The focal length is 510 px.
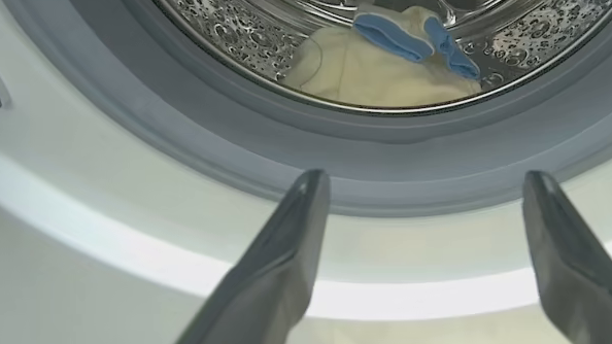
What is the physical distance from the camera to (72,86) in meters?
0.255

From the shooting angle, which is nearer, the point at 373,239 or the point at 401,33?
the point at 373,239

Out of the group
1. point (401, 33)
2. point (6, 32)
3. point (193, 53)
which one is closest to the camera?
point (6, 32)

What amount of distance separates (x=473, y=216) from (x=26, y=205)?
0.789 ft

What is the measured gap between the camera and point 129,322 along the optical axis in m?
0.368

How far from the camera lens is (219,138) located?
0.895 feet

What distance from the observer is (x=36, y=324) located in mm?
382

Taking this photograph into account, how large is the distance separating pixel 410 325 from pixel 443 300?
0.030 meters

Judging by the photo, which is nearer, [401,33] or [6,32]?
[6,32]

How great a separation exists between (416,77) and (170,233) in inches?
8.45

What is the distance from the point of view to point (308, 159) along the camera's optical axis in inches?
11.31

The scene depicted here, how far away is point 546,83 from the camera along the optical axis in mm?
261

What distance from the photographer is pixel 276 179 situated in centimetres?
28.5

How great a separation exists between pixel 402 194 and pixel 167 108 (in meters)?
0.129

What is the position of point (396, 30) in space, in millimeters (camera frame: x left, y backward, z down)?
(-77, -429, -123)

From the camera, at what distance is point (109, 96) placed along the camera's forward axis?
0.255m

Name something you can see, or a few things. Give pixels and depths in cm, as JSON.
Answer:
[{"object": "clothes", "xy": [373, 63], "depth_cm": 42.0}]

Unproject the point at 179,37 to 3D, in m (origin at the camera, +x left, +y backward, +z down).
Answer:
(0.071, -0.306, -0.077)
